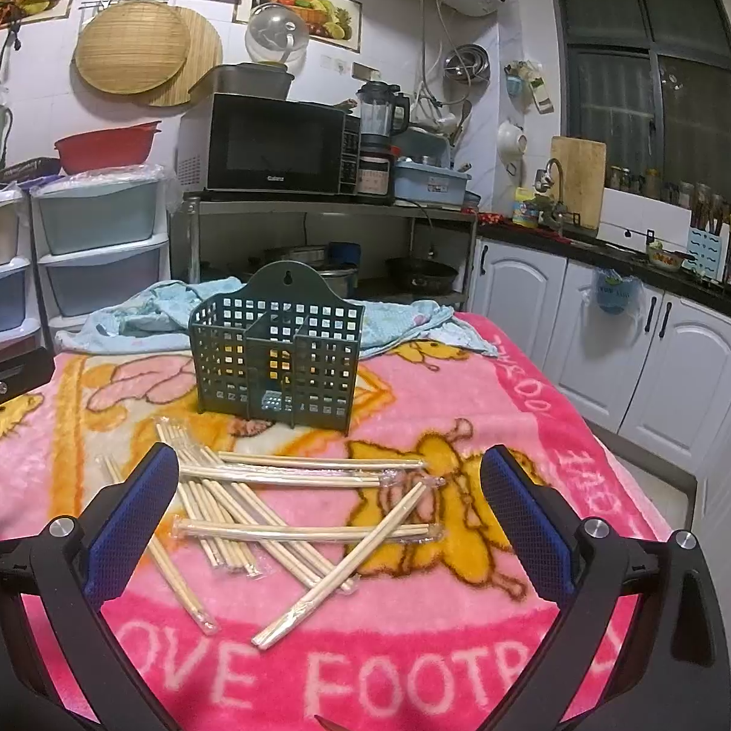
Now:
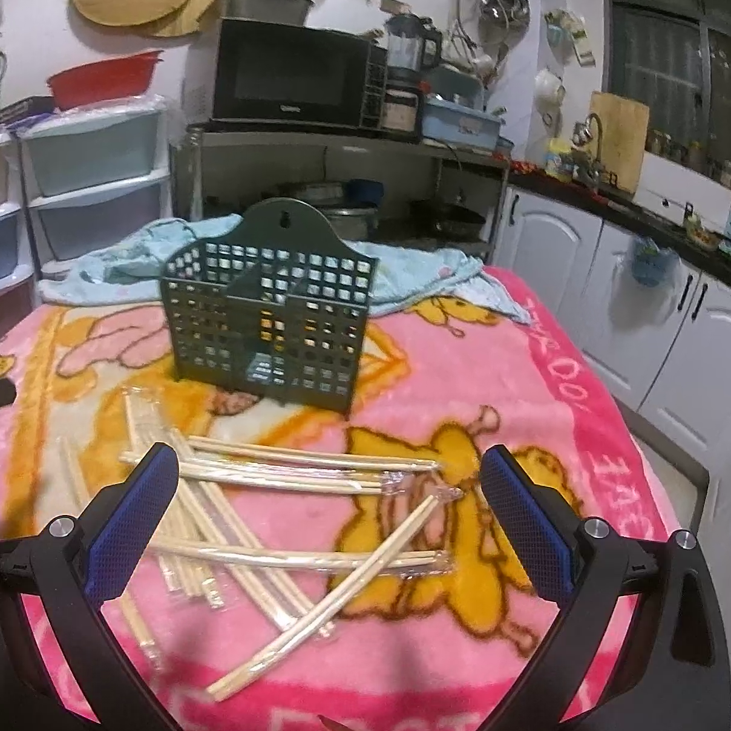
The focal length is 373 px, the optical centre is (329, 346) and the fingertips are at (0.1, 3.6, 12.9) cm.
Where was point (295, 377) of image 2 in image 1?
[302, 403]
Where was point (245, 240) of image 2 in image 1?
[255, 295]
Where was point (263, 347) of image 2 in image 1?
[271, 384]
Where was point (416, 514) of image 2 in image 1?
[409, 497]
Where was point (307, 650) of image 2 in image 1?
[333, 602]
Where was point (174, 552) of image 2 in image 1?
[214, 534]
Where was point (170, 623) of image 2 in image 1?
[215, 592]
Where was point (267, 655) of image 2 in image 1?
[298, 609]
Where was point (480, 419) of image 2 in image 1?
[455, 429]
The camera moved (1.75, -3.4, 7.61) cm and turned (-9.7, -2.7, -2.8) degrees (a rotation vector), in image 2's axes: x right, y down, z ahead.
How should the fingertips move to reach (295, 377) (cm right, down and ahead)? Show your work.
Match in image 1: (302, 403)
Lens distortion: small
Corrected for the turn = (302, 403) rotated by (9.7, 2.7, 2.8) degrees = (319, 338)
Disparity in y = 338 - 377 = -39 px
Pixels from centre = 338 - 346 = -8 px
Depth = (focal length × move down - pixels from centre × move ahead) / disparity = (373 × (-3.4) - (-8) × 7.61) / (-39) = (-1268.2 - (-60.88)) / (-39) = -1207.32 / (-39) = 31.0 cm
Right of the camera = (x - centre x) × depth / focal length = (295 - 329) × 31.0 / 373 = -2.8 cm
Down from the camera = (y - centre y) × depth / focal length = (377 - 346) × 31.0 / 373 = 2.6 cm
From the fingertips = (right, down, depth) - fingertips = (-2.8, 2.6, 31.0) - (0.1, 3.6, 12.9) = (-2.9, -1.0, 18.1) cm
If I closed now, would that point be between the fingertips? no
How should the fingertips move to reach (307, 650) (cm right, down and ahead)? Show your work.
Match in image 1: (333, 602)
Lens distortion: too large to triangulate
Depth by eye ≈ 15.4 cm
Right of the camera ≈ -1.2 cm
Down from the camera ≈ 16.7 cm
From the fingertips = (right, down, depth) - fingertips = (-1.2, 16.7, 15.4) - (0.1, 3.6, 12.9) = (-1.3, 13.1, 2.5) cm
If I closed now, would that point be between the fingertips? no
